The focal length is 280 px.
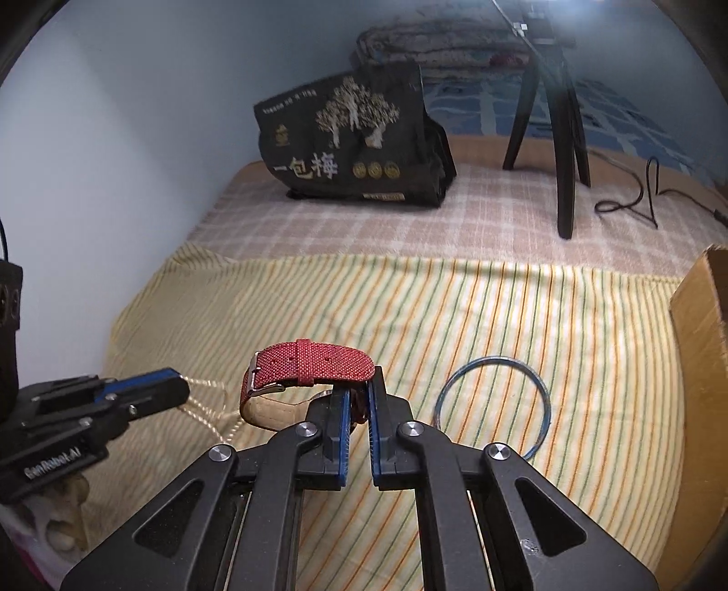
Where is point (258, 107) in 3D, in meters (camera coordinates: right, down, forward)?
(-0.130, -0.254, 0.283)

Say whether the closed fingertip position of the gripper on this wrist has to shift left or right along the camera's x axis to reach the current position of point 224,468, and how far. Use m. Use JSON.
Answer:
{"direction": "left", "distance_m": 0.036}

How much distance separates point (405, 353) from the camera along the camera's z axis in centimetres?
17.6

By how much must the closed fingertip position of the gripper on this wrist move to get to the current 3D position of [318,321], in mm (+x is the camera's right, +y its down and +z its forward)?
(-32, -22, 85)

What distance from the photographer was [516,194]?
0.24 m

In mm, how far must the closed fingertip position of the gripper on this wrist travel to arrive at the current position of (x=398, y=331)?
66

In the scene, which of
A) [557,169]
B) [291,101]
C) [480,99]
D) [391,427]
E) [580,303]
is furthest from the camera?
[480,99]

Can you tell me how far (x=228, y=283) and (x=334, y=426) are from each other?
9.89 inches

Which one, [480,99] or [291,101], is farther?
[480,99]

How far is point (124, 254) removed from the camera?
326 mm

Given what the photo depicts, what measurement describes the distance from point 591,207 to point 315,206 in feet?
1.04

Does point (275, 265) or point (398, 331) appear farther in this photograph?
point (275, 265)

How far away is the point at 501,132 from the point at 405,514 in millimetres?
515

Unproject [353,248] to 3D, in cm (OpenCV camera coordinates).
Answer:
(-0.4, -4.9, 25.4)

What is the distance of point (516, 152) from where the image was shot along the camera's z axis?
0.25m

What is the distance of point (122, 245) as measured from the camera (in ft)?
1.05

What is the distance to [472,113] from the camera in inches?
17.23

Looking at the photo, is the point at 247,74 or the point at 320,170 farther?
the point at 247,74

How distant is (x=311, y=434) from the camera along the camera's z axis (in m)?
0.07

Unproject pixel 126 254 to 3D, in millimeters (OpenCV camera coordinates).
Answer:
(-369, -76, 328)

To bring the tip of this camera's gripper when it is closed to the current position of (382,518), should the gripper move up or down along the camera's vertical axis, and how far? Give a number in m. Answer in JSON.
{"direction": "down", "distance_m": 0.081}

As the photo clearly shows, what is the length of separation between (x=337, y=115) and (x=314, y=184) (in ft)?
0.31

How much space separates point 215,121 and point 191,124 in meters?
0.06

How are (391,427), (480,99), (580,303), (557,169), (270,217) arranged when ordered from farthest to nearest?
(480,99) → (270,217) → (557,169) → (580,303) → (391,427)

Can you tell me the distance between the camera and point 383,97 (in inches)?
7.98

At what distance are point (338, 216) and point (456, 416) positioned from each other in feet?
0.77

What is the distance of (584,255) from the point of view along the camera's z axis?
0.568 ft
